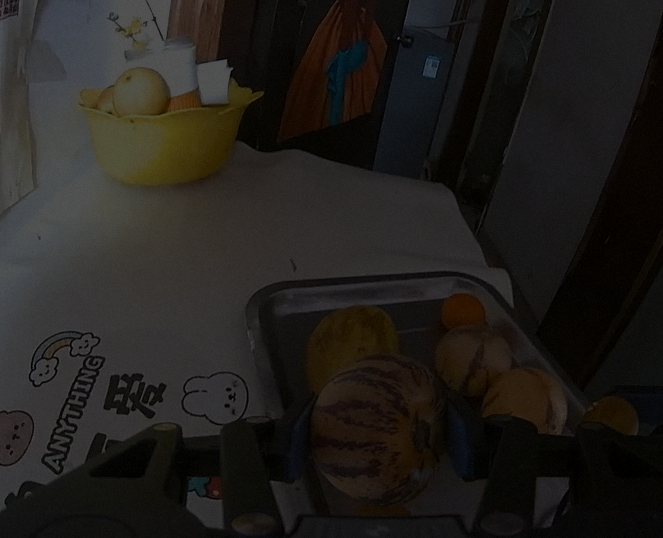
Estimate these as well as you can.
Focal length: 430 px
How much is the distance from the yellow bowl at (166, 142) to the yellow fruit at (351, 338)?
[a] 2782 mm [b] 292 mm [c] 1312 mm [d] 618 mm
[b] 292 mm
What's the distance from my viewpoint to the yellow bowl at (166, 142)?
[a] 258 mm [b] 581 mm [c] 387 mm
[c] 387 mm
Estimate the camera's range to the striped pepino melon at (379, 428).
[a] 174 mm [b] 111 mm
[b] 111 mm
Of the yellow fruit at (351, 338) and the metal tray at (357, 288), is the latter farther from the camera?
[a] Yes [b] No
[a] Yes
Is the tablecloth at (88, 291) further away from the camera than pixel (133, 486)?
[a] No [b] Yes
[b] Yes
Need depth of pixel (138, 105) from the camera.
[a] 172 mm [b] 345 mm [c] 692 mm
[b] 345 mm
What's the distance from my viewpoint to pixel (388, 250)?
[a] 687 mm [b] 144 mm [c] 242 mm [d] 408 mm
[d] 408 mm
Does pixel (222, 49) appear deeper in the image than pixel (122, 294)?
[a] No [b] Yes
[b] Yes
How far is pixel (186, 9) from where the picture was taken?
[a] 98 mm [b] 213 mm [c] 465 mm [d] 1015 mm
[c] 465 mm
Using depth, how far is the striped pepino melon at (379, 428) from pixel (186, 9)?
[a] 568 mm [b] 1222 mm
[a] 568 mm
